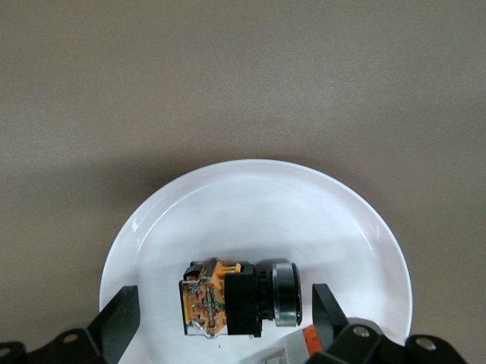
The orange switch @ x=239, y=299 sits 1.0 cm from the gripper's fingertips.
